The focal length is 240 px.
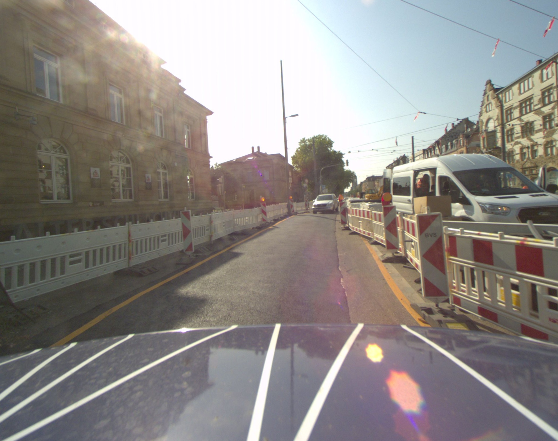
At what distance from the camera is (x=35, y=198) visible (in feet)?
31.2

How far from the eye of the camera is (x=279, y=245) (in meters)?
8.40

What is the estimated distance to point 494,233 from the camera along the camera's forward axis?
571cm

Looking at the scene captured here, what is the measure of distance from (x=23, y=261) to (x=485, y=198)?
965cm

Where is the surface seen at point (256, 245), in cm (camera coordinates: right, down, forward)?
(-78, 82, 838)

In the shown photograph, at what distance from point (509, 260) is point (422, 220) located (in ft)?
6.66

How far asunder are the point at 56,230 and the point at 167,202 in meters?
7.31

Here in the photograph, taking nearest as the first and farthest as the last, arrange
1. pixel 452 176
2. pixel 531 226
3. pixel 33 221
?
pixel 531 226, pixel 452 176, pixel 33 221

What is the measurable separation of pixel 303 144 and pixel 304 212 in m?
40.1

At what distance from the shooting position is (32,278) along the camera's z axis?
12.5 feet

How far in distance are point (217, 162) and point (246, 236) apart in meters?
38.0

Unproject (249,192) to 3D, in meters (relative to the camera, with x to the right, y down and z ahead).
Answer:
(-6.31, -6.07, 52.61)

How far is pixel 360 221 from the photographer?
28.7ft

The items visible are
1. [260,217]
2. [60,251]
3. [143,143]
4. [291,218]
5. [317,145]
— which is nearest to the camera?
[60,251]

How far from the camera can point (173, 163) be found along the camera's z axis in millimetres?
17396

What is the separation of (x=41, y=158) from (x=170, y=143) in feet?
25.4

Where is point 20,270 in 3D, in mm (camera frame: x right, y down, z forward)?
(-3811, 719, 3662)

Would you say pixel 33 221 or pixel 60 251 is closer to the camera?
pixel 60 251

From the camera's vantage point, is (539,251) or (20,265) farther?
(20,265)

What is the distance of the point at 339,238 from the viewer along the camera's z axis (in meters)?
10.4

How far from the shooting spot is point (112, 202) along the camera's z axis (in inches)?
513

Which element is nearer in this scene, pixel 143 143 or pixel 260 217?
pixel 260 217

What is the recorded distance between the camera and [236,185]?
153ft
